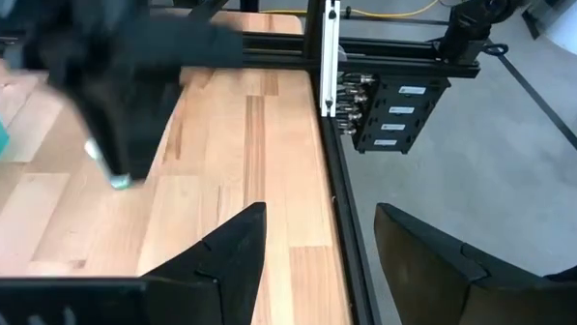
[INFO] distance from camera to the spot at pixel (89, 199) (m): 0.326
[INFO] the spot at pixel (292, 121) ↔ the spot at pixel (89, 199) distance (m): 0.257
[INFO] estimated depth of the spot at pixel (218, 188) (m): 0.350
[INFO] the spot at pixel (179, 159) depth value (m): 0.372
[INFO] the spot at pixel (292, 121) camera range (m): 0.431
